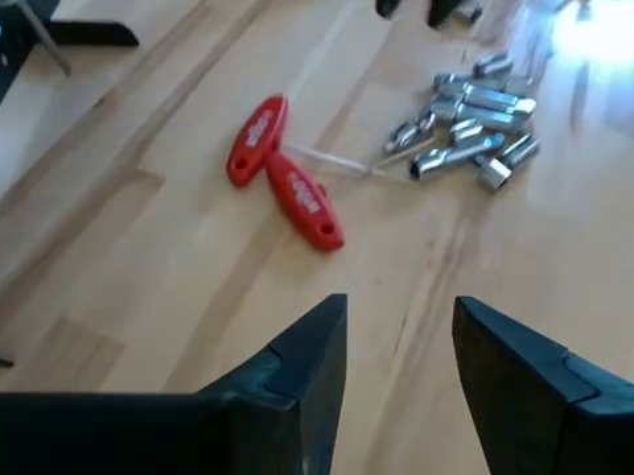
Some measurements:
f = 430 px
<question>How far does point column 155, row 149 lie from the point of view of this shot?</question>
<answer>Around 30.2 centimetres.</answer>
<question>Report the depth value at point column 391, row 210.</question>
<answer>Around 26.8 centimetres.</answer>
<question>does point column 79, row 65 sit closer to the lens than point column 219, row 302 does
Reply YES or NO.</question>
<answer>NO.</answer>
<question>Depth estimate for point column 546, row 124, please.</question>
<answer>Around 30.1 centimetres.</answer>
